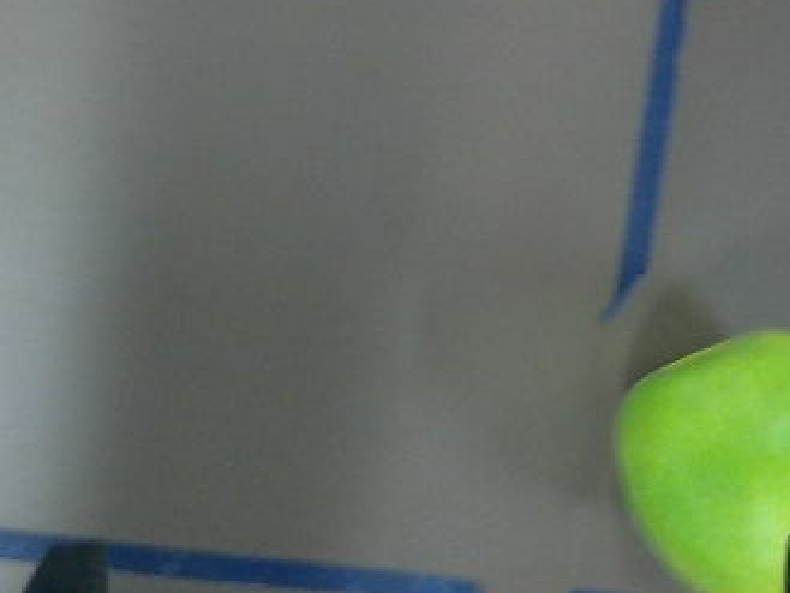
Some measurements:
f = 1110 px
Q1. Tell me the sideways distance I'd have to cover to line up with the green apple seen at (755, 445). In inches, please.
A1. right: 4.1

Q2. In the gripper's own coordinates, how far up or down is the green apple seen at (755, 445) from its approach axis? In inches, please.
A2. down: 1.8

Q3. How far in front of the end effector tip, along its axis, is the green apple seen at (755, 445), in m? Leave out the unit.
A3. 0.166

